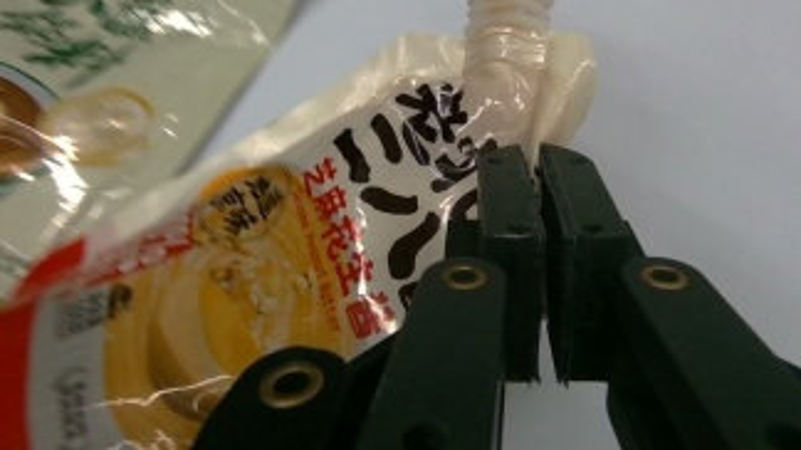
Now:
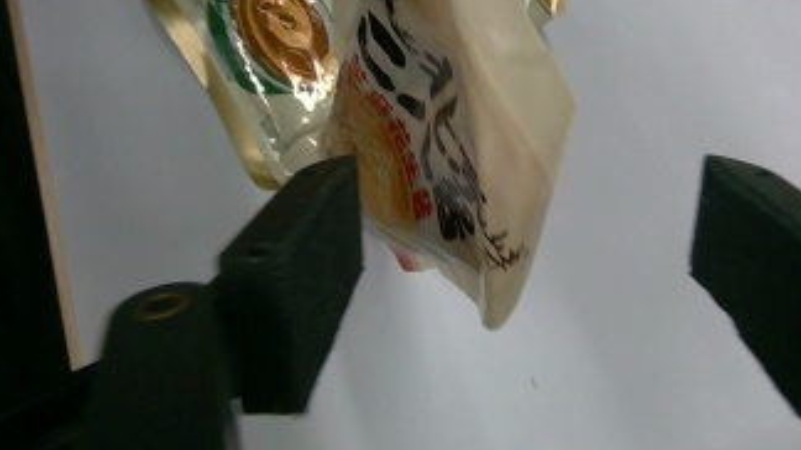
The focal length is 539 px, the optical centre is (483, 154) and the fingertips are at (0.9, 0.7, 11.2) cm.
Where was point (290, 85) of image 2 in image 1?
[2, 183]
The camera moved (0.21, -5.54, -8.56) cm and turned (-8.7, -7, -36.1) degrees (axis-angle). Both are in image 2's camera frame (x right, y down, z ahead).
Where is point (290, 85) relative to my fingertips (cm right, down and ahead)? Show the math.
In image 1: (2, 183)
Lens distortion: small
Corrected for the turn = (2, 183) rotated by (8.7, 7, 36.1) degrees = (182, -149)
Parallax in y = -149 − 85 = -234 px
Pixels from centre = -149 − 154 = -303 px
Depth = (focal length × move down − pixels from centre × move ahead) / parallax = (539 × (-5.54) − (-303) × (-8.56)) / (-234) = (-2986.06 − 2593.68) / (-234) = -5579.74 / (-234) = 23.8 cm
Right of the camera = (x − centre x) × depth / focal length = (290 − 483) × 23.8 / 539 = -8.5 cm
Down from the camera = (y − centre y) × depth / focal length = (85 − 154) × 23.8 / 539 = -3.0 cm
Offset = (right, down, depth) − fingertips = (-8.5, -3.0, 23.8) − (0.9, 0.7, 11.2) = (-9.4, -3.7, 12.6) cm
Between the fingers? no
